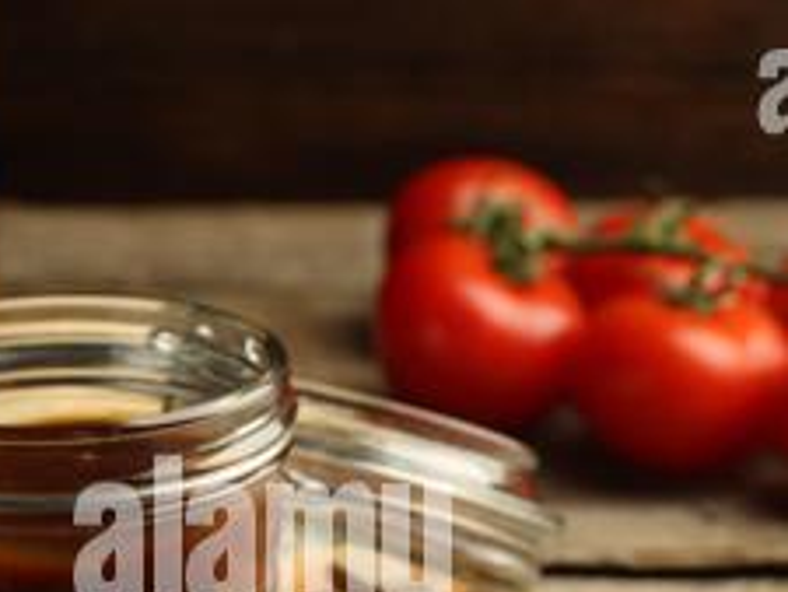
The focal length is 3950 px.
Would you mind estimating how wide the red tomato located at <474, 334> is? 58 millimetres
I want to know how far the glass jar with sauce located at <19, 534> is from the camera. 778 millimetres
